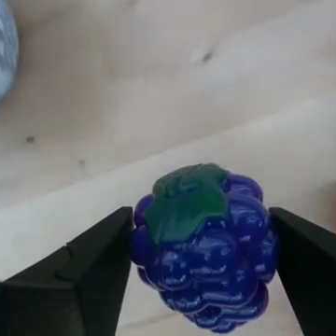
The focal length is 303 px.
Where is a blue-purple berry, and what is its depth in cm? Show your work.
Position in the image: (202, 247)
Edge pixels: (131, 248), (276, 248)
Span in pixels = 276 - 131 = 145 px
True span: about 4.2 cm
Depth = focal length * true span / span in pixels = 303 * 4.2 / 145 = 8.8 cm
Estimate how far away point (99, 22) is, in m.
0.17
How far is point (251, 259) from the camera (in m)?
0.09
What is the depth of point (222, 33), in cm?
15.9
